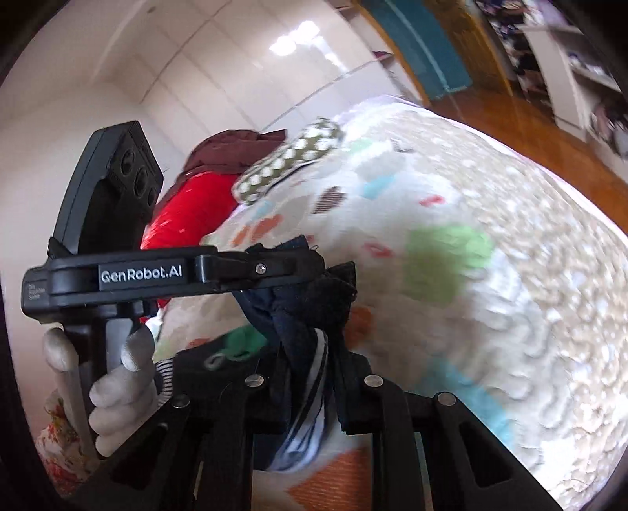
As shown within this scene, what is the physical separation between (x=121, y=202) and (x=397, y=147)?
0.393 metres

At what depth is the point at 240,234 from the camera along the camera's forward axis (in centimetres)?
58.1

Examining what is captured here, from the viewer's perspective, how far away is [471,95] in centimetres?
164.3

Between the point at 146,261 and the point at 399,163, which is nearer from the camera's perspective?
the point at 146,261

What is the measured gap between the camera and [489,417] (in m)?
0.084

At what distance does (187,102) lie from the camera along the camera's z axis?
1749mm

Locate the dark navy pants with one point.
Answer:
[314,315]

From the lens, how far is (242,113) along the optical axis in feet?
6.018

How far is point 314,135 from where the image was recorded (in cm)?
59.9

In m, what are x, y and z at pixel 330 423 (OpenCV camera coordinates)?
(0.014, 0.105, 0.141)

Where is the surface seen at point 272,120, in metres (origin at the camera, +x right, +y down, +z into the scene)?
(-0.343, -1.370, 1.876)

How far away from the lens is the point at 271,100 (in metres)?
1.732

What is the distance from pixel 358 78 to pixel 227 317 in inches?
82.63

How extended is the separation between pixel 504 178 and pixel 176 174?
8.483 feet

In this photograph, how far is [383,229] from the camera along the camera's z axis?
0.793 feet

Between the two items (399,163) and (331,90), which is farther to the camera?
(331,90)

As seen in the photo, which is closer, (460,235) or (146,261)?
(146,261)

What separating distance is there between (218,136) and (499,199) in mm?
1294
